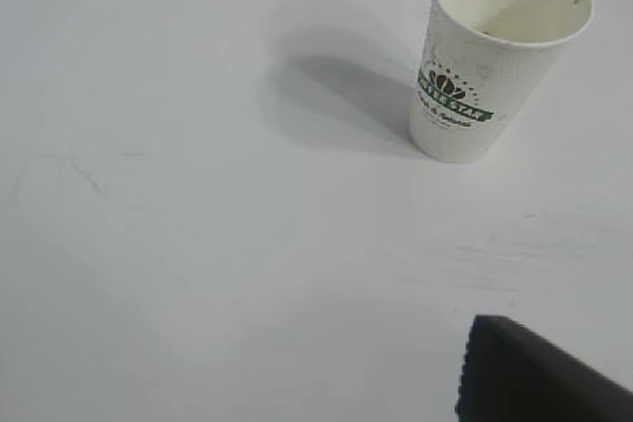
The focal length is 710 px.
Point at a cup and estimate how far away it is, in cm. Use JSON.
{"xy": [507, 11], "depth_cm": 45.6}
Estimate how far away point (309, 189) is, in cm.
46.9
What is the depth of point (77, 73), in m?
0.529
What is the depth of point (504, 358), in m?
0.108
